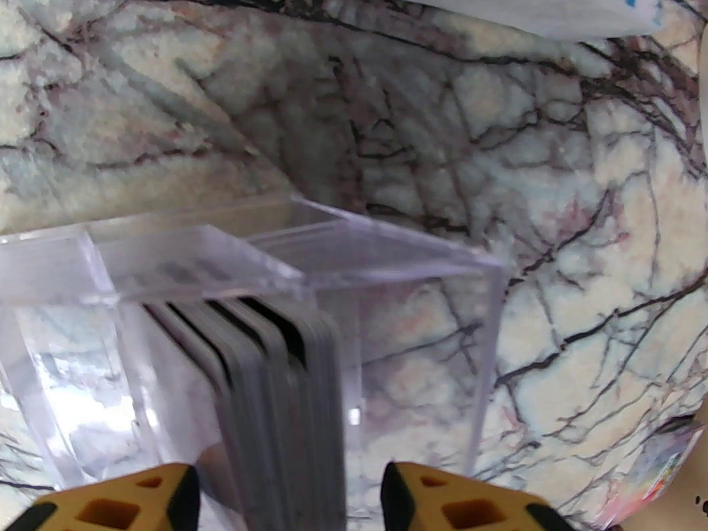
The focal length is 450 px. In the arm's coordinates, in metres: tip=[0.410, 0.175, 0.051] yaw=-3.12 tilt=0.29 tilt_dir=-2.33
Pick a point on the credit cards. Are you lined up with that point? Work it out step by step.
Credit cards: at (284, 401)
Spot straight below the gripper: (305, 449)
Gap right in the picture ≈ -0.006 m
Gap up in the picture ≈ 0.028 m
Picture right, in the arm's axes = (cos(yaw), sin(yaw)) = (cos(-3.12), sin(-3.12)) = (-1.000, -0.022)
Picture up, in the arm's axes = (-sin(yaw), cos(yaw)) = (0.022, -1.000)
Move = gap right * picture right + gap up * picture up = -0.006 * (-1.000, -0.022) + 0.028 * (0.022, -1.000) = (0.007, -0.028) m
New position = tip + move = (0.410, 0.175) + (0.007, -0.028) = (0.417, 0.147) m
Distance to move = sqrt(0.007^2 + (-0.028)^2) = 0.029 m
Lined up (within 0.02 m)? 0.029 >= 0.02, so no
